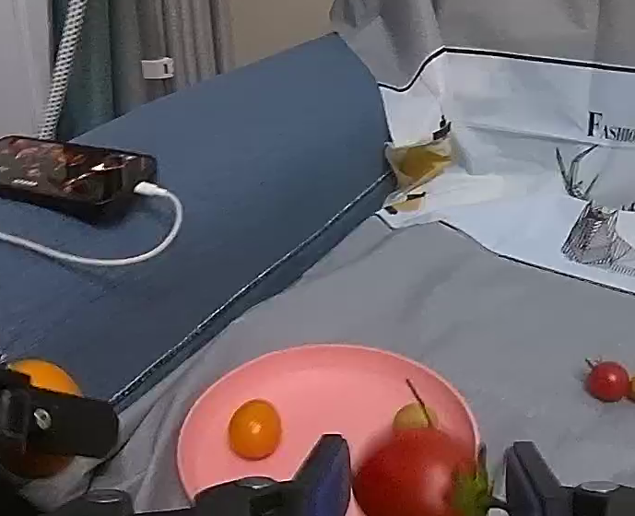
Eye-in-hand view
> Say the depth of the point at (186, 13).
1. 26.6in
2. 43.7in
2
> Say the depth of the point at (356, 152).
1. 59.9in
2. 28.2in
2
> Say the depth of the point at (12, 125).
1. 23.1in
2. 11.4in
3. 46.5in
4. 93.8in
3
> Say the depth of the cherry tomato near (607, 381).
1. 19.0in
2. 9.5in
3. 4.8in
1
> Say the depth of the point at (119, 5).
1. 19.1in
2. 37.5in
2
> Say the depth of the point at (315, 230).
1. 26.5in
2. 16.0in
1
